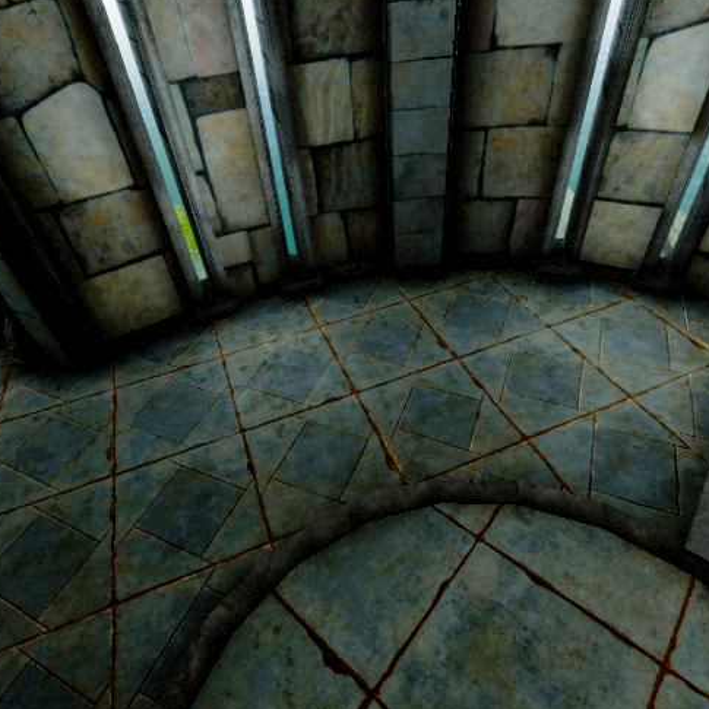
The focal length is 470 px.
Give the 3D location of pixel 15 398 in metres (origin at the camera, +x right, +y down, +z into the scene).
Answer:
(-2.94, 0.38, 4.06)

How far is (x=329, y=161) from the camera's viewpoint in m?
4.16

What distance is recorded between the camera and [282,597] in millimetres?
2699

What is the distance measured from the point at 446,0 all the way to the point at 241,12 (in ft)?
4.86

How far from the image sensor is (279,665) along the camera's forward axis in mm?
2453

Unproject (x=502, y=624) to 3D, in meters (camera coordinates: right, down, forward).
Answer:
(0.78, 1.43, 2.52)

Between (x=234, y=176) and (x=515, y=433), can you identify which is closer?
(x=515, y=433)

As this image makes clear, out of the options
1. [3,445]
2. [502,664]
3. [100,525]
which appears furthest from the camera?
[3,445]

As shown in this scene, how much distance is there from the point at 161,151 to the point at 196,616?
78158 mm

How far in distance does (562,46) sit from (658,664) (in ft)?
13.3

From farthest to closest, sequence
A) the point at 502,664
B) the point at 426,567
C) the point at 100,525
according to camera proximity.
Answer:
1. the point at 100,525
2. the point at 426,567
3. the point at 502,664

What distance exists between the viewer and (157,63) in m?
3.26

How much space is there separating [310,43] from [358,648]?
4.09 metres

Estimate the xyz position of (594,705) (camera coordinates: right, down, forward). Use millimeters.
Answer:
(1125, 1644, 2247)

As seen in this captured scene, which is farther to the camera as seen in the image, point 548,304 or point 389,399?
point 548,304

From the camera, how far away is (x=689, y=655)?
2.36m

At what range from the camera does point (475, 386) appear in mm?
3769

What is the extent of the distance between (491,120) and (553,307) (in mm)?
1776

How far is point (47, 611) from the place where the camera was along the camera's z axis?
2.73 m

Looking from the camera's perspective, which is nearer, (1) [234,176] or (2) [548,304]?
(1) [234,176]

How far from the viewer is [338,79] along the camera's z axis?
374cm

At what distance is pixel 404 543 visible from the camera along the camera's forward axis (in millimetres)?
2878

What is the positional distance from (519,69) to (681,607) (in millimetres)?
3826
